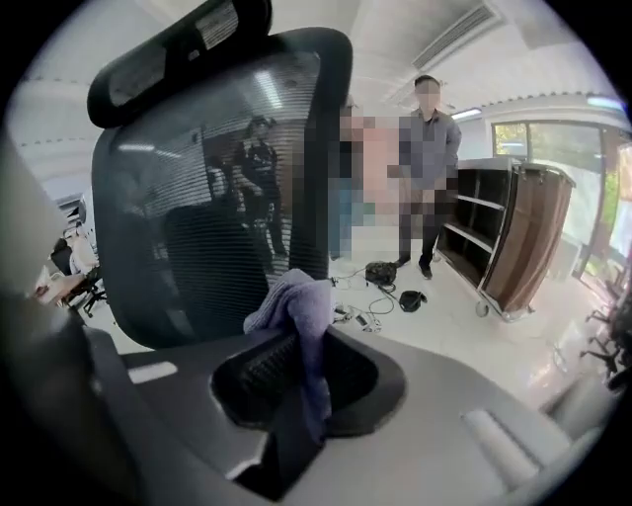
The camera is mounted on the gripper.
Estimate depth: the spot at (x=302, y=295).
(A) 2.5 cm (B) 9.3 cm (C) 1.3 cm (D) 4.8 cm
(B) 9.3 cm
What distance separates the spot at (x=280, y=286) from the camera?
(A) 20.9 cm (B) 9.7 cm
(B) 9.7 cm
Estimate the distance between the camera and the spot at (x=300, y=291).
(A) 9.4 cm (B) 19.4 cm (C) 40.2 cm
(A) 9.4 cm
